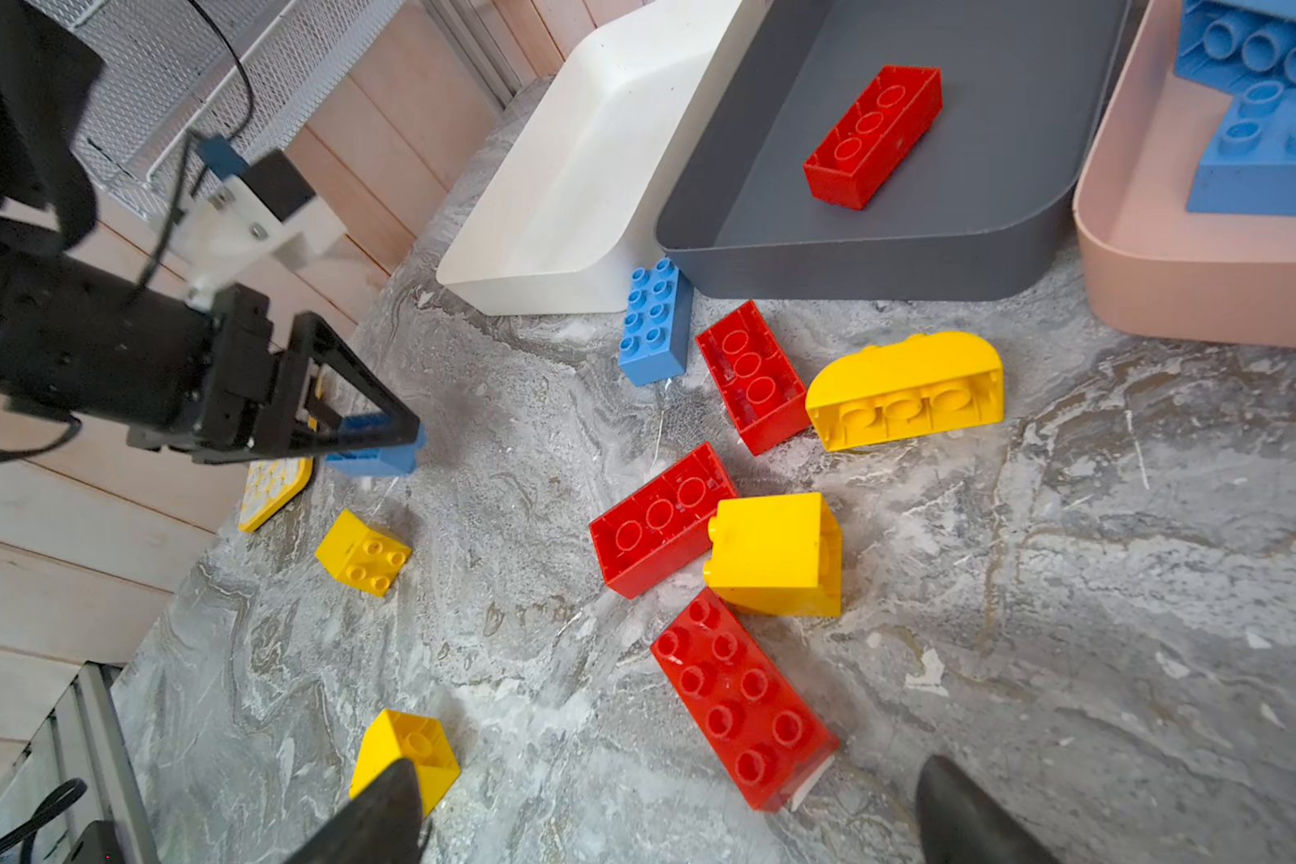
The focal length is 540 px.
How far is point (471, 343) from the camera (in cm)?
41.9
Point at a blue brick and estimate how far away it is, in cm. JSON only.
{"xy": [1247, 42], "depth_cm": 19.1}
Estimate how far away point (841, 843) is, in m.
0.165
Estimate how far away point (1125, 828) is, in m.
0.138
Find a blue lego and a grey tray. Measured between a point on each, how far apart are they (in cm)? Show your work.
Blue lego: pixel (657, 322), depth ≈ 28.7 cm
Grey tray: pixel (814, 52), depth ≈ 36.1 cm
Offset across the image ≈ 21.5 cm
Depth offset = 36.1 - 28.7 = 7.4 cm
Total distance = √(offset across the image² + depth offset²) = √(21.5² + 7.4²) = 22.7 cm
